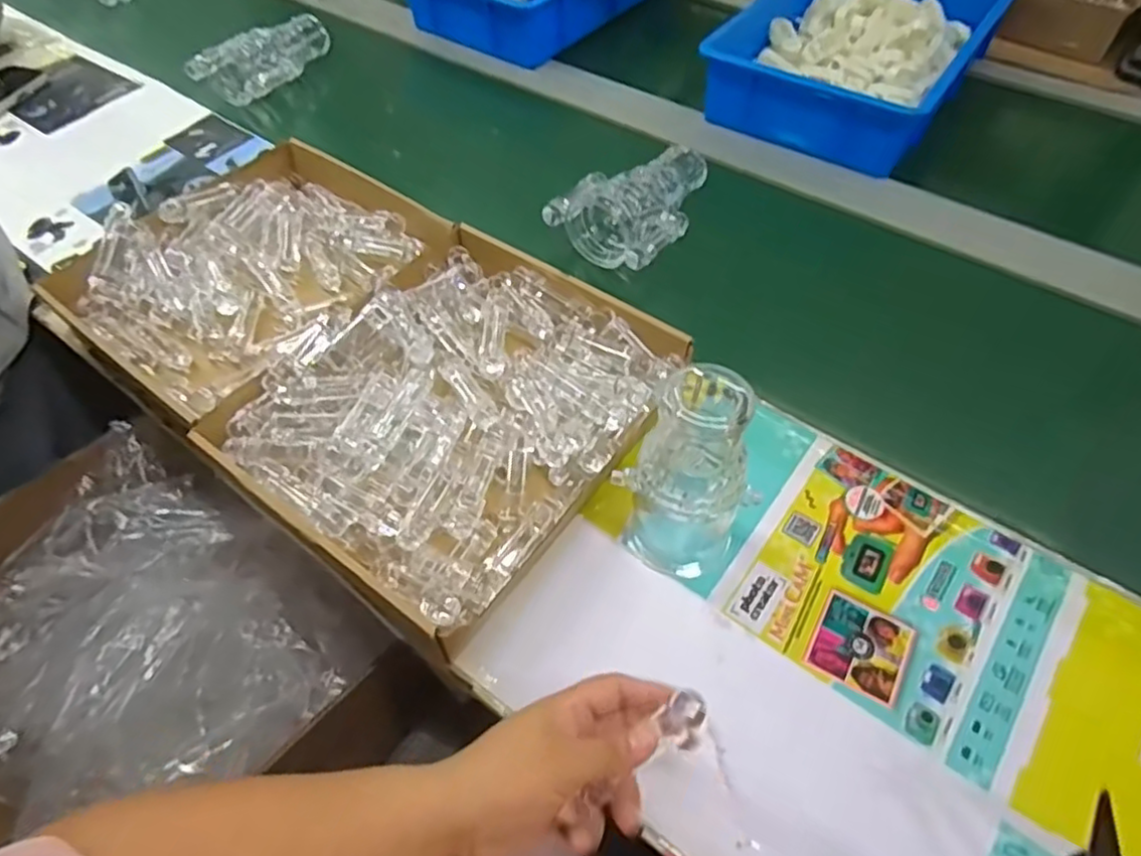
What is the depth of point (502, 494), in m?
0.54
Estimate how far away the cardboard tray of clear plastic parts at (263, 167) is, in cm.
66.8
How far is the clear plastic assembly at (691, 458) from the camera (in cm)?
45.7
